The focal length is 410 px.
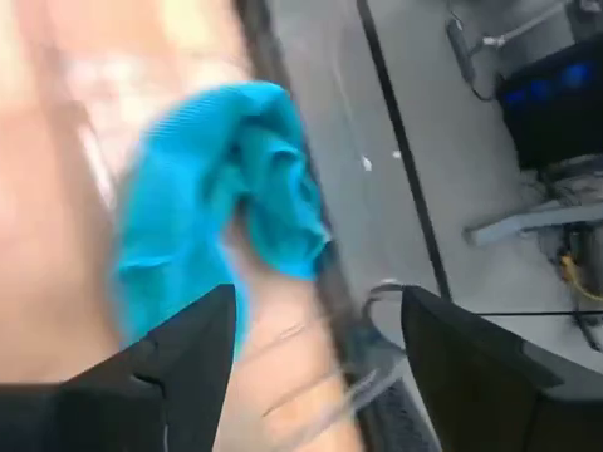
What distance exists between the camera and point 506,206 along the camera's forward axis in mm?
1869

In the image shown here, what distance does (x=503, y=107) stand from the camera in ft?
6.452

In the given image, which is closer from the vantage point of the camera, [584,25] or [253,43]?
[253,43]

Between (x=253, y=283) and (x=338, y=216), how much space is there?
8.8 cm

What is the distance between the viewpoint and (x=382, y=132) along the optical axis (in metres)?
1.480

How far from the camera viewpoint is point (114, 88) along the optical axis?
0.263 meters

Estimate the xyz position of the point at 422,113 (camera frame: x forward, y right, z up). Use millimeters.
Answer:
(1615, 471, 438)

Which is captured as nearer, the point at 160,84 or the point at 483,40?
the point at 160,84

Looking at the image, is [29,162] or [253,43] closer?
[29,162]

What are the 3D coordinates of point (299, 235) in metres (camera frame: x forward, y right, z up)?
(0.300, -0.002, -0.007)

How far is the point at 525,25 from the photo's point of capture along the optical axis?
2055 mm

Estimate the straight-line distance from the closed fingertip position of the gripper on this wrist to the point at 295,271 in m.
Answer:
0.206

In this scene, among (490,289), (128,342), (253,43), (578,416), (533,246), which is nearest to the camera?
(578,416)

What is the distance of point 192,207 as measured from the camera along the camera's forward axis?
232 millimetres

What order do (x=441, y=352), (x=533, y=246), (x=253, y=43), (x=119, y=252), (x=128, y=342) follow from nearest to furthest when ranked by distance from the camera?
(x=441, y=352)
(x=119, y=252)
(x=128, y=342)
(x=253, y=43)
(x=533, y=246)

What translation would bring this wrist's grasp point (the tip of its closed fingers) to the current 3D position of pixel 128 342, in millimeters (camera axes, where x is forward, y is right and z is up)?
(141, -114, -54)

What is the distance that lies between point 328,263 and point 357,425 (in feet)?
0.454

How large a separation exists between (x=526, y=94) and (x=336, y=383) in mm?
2026

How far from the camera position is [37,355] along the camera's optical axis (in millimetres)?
223

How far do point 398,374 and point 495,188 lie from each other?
1.697 metres

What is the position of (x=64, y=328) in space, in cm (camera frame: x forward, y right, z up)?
(23.3, -14.0, -6.0)

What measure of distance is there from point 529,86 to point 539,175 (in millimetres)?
426

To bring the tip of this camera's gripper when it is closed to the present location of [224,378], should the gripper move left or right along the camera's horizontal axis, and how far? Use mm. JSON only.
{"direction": "left", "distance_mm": 23}

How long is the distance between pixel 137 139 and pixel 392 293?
0.767 feet

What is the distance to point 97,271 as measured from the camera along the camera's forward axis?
0.246 m

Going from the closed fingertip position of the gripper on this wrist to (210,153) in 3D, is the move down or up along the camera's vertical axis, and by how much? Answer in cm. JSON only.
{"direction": "up", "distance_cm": 6.3}

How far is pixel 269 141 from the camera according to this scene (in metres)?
0.262
